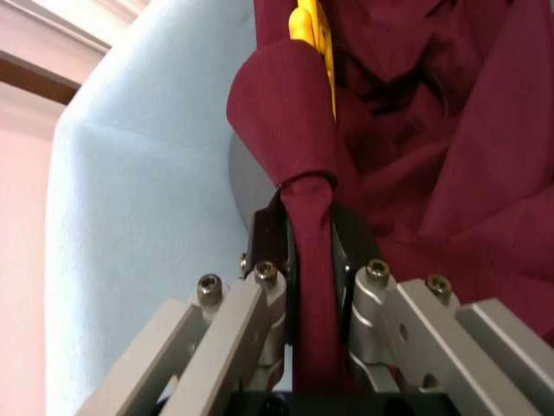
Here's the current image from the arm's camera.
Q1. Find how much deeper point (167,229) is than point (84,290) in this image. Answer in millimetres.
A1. 144

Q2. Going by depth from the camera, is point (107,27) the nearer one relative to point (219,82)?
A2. No.

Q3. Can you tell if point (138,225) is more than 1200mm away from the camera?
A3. No.

